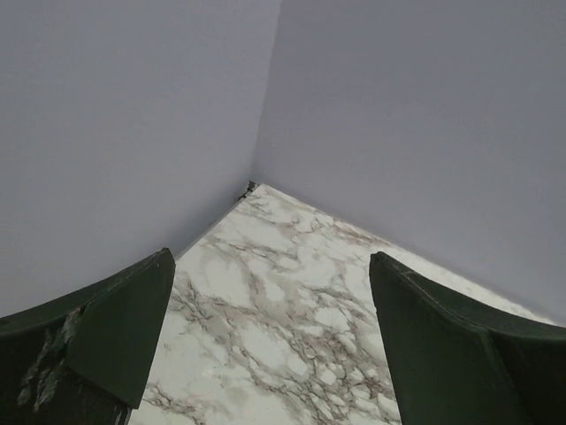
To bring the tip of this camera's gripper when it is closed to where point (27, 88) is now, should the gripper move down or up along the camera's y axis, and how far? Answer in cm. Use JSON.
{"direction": "up", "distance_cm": 12.4}

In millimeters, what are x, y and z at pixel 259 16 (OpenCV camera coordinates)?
(-42, -324, 557)

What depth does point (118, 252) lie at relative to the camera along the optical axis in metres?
0.48

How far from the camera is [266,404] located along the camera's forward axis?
428mm

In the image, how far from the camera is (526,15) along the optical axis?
0.47m

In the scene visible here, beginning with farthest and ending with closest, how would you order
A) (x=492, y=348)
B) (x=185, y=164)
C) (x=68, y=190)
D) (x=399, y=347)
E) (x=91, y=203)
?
(x=185, y=164) → (x=91, y=203) → (x=68, y=190) → (x=399, y=347) → (x=492, y=348)

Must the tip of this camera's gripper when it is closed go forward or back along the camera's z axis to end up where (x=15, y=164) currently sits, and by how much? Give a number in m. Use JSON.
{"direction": "forward", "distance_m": 0.150}

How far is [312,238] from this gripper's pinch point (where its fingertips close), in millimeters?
543

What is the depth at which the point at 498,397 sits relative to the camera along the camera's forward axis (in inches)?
2.43

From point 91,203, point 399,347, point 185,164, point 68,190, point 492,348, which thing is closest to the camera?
point 492,348

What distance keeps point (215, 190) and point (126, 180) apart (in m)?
0.25

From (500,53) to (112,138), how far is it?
1.798 ft

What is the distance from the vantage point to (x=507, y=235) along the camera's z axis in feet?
2.06

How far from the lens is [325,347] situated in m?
0.51

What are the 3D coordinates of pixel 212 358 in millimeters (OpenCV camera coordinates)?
(-97, 188, 459)

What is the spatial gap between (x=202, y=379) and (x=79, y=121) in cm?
32.9

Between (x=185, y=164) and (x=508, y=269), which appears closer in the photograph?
(x=185, y=164)

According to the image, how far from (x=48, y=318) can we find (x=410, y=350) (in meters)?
0.10

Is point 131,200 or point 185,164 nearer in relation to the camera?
point 131,200

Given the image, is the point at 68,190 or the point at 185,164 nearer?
the point at 68,190

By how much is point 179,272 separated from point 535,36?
2.057 feet

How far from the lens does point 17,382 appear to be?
0.06 m

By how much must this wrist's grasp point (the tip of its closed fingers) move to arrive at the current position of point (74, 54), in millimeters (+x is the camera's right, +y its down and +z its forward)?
(-183, -164, 158)

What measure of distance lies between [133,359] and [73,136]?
0.31 meters

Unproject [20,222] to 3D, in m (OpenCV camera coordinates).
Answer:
(-0.253, 0.006, 0.328)

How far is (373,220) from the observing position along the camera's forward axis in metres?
0.73

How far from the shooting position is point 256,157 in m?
0.79
